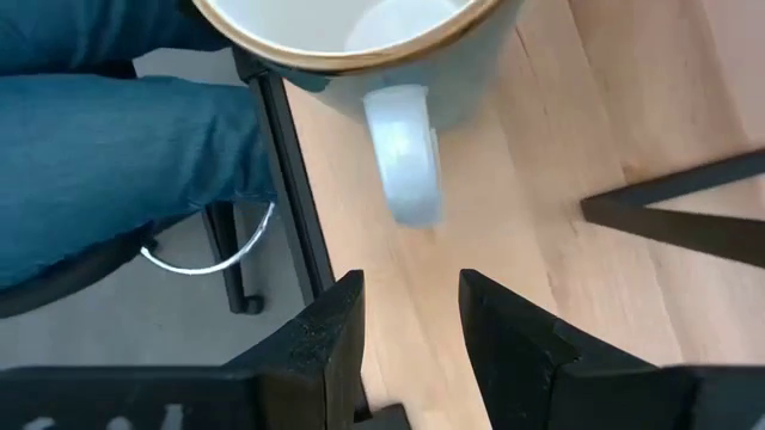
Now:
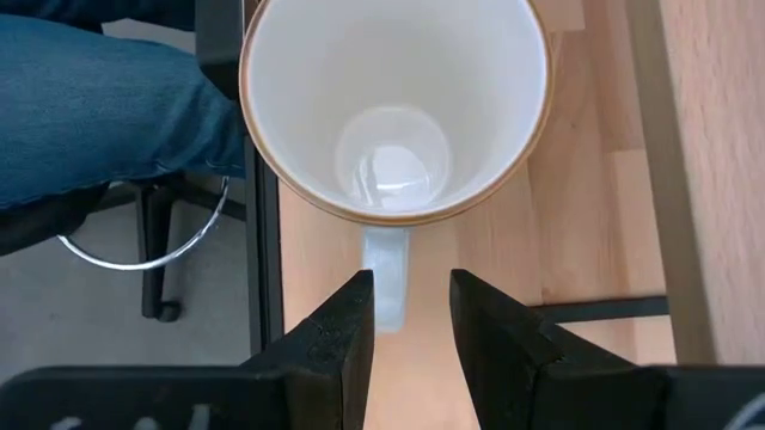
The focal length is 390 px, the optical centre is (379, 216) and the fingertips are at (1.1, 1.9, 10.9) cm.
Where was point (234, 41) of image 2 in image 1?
out of view
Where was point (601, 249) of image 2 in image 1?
[696, 101]
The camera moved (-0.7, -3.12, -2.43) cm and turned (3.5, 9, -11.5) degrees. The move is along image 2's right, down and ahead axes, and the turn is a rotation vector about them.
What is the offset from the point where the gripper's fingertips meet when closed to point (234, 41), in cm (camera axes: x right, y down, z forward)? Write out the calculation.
Same point in image 1: out of view, so can't triangulate
Depth ≈ 18.0 cm
Right of the camera ≈ -6.8 cm
Down from the camera ≈ -8.2 cm
Offset = (right, down, depth) − fingertips = (-6.8, -8.2, 18.0) − (1.1, 1.9, 10.9) = (-7.9, -10.1, 7.1) cm
Would the fingertips close on that exact spot? no
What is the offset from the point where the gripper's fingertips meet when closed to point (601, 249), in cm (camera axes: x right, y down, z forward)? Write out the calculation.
Same point in image 1: (696, 101)
Lens distortion: small
Corrected for the turn = (696, 101) rotated by (-3.5, -9, 11.5) degrees = (615, 189)
Shift in y = 189 − 249 = -60 px
Pixels from centre = 189 − 216 = -27 px
Depth = (focal length × move down − pixels from centre × move ahead) / shift = (390 × (-3.12) − (-27) × (-2.43)) / (-60) = (-1216.8 − 65.61) / (-60) = -1282.41 / (-60) = 21.4 cm
Right of the camera ≈ 12.3 cm
Down from the camera ≈ 1.8 cm
Offset = (right, down, depth) − fingertips = (12.3, 1.8, 21.4) − (1.1, 1.9, 10.9) = (11.2, -0.1, 10.5) cm
Would the fingertips close on that exact spot? no
